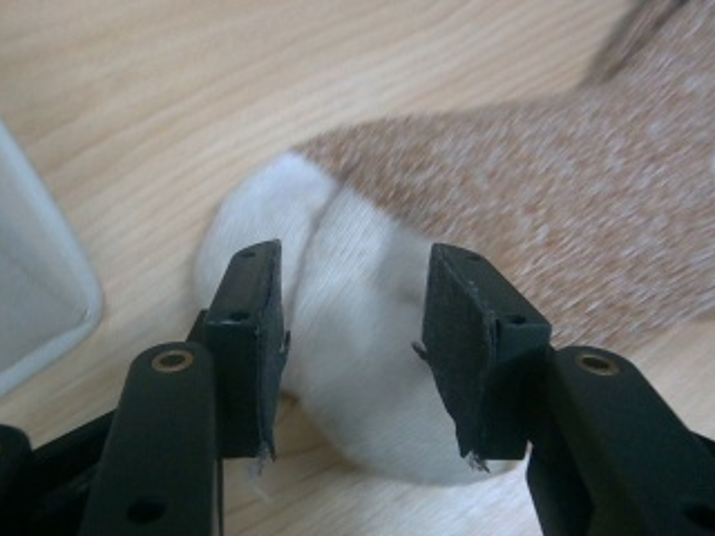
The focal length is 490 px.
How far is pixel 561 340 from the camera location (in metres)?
0.162

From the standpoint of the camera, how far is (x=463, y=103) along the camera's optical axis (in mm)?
203

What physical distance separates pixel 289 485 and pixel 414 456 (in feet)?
0.119

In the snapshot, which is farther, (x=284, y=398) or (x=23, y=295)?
(x=284, y=398)

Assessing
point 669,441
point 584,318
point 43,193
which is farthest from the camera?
point 584,318

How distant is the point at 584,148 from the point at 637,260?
46 millimetres

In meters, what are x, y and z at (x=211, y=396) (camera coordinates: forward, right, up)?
(0.062, -0.019, -0.017)

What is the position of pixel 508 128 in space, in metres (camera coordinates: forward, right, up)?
(0.187, 0.056, 0.052)

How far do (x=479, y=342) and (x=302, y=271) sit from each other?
0.267ft

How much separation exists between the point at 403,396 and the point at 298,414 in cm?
3.1

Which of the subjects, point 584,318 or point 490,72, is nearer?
point 584,318

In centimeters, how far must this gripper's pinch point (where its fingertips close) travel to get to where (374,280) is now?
4.3

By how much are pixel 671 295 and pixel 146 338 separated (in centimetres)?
17.5

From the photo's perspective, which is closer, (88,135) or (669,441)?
(669,441)

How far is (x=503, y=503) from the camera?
0.144m

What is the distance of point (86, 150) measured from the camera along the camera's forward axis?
15.8 centimetres

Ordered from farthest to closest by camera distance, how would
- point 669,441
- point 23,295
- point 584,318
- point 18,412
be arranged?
1. point 584,318
2. point 18,412
3. point 23,295
4. point 669,441

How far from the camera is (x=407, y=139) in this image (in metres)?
0.179

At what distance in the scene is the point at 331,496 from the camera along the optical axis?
0.134 m

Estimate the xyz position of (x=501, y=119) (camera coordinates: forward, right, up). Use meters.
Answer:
(0.189, 0.054, 0.056)

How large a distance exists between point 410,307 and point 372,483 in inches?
2.06

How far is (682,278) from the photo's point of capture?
181 mm

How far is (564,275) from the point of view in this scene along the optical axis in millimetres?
171

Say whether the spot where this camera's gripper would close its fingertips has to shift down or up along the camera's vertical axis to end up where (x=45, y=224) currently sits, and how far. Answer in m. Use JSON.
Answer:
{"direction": "up", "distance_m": 0.021}

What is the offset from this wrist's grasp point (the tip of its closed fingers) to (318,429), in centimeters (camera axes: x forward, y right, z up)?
(2.6, -1.0, -3.9)

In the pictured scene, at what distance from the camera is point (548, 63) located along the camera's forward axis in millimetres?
224

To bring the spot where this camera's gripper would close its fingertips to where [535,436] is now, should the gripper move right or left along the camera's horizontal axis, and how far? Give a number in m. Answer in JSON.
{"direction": "right", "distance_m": 0.029}
